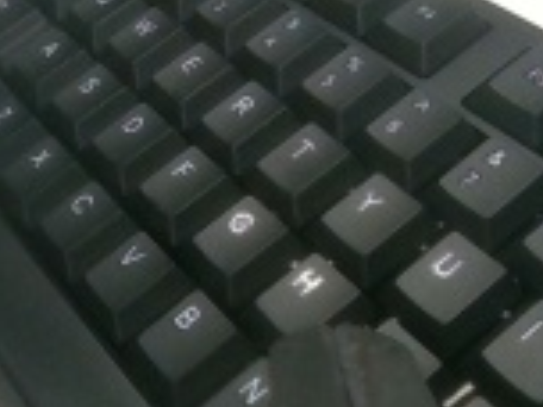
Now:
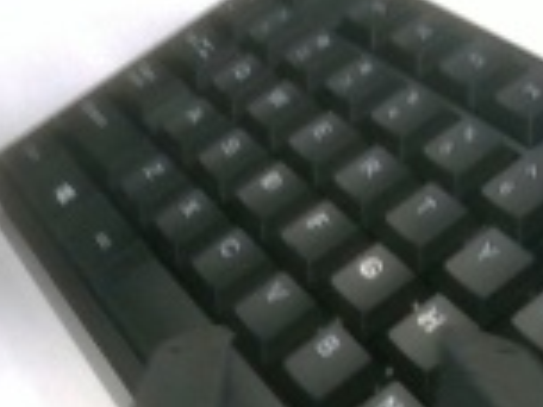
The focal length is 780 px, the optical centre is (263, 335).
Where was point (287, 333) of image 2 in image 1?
[143, 303]
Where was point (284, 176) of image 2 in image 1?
[146, 118]
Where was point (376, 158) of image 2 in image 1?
[251, 95]
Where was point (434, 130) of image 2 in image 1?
[315, 60]
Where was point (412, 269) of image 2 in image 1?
[286, 223]
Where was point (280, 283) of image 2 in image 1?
[137, 244]
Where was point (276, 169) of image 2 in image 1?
[139, 110]
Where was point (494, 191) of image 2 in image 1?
[381, 129]
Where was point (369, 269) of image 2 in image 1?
[238, 224]
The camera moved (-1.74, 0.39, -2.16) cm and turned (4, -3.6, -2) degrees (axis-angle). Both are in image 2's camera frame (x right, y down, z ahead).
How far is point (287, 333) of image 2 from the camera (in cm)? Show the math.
Same point in image 1: (143, 303)
Lens distortion: small
Without the rotation = (143, 303) rotated by (-4, 3.6, 2) degrees = (193, 354)
Disparity in x = 193 - 287 = -94 px
Pixels from centre = 193 - 263 = -70 px
Depth = (focal length * move right - pixels from centre * move ahead) / disparity = (780 * (-1.74) - (-70) * (-2.16)) / (-94) = (-1357.2 - 151.2) / (-94) = -1508.4 / (-94) = 16.0 cm
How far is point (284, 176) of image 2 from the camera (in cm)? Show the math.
Same point in image 1: (146, 118)
Lens distortion: small
Without the rotation = (146, 118) rotated by (-4, 3.6, 2) degrees = (204, 174)
Disparity in x = 204 - 284 = -80 px
Pixels from centre = 204 - 263 = -59 px
Depth = (focal length * move right - pixels from centre * move ahead) / disparity = (780 * (-1.74) - (-59) * (-2.16)) / (-80) = (-1357.2 - 127.44) / (-80) = -1484.64 / (-80) = 18.6 cm
